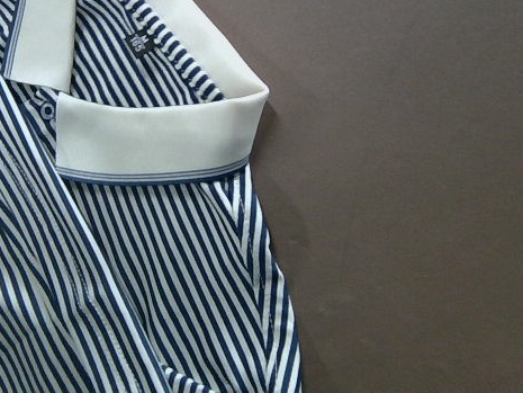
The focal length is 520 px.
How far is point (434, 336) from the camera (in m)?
0.23
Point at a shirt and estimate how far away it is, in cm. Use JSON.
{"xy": [61, 234], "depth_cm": 28.8}
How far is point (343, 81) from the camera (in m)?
0.27
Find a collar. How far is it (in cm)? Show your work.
Position in the image: (108, 144)
Endpoints: (57, 122), (194, 4)
Size in the image = √((194 − 57)² + (122 − 4)²) = 181 px
Actual size ≈ 10.4 cm
Depth = focal length × actual size / size in the image = 520 × 10.4 / 181 = 29.9 cm
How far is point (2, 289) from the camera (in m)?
0.29
